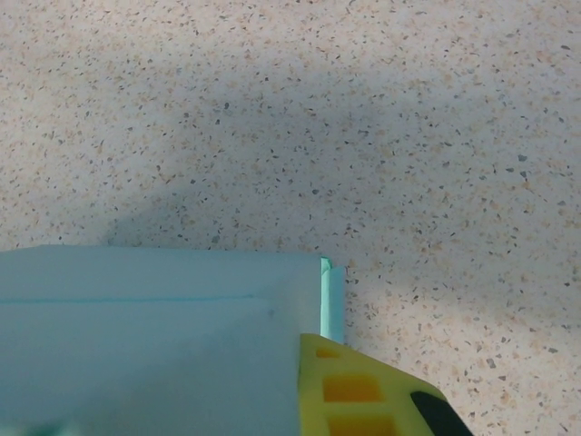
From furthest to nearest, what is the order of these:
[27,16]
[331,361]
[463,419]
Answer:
[27,16]
[463,419]
[331,361]

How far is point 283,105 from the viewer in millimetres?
215

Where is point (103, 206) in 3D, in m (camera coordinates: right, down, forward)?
(-0.118, -0.009, 0.221)

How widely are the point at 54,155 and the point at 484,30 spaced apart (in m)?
0.281

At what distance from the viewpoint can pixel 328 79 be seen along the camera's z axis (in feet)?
0.701

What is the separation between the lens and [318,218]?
19.7cm

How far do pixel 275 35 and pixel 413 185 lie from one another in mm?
130

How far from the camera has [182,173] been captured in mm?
217

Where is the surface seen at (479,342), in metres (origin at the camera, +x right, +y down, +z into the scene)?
(0.091, 0.059, 0.171)

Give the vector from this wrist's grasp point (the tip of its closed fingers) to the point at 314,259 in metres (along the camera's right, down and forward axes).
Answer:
(0.011, -0.014, 0.098)

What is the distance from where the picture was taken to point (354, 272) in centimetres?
18.8

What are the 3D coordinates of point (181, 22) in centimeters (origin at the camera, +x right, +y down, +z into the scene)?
(-7.6, -13.7, 24.2)

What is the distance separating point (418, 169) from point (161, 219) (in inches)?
5.94

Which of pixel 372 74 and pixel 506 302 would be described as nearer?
pixel 506 302

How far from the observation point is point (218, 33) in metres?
0.234

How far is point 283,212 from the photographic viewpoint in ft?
0.659

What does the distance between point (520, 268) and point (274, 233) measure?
0.415 feet

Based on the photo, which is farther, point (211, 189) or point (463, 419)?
point (211, 189)

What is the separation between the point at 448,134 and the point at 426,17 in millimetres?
77

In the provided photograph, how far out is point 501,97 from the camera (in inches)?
7.64

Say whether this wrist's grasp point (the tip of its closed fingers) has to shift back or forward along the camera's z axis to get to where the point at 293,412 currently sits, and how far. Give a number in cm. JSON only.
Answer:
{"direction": "back", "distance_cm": 3.5}

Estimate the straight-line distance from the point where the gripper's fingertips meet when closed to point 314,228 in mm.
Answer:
108

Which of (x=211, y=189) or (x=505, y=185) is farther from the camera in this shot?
(x=211, y=189)

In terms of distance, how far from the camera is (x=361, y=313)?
0.183 meters

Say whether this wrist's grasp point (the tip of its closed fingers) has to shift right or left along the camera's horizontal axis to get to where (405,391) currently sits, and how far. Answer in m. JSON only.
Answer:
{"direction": "right", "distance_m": 0.019}

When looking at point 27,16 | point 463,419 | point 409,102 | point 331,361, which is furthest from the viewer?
point 27,16
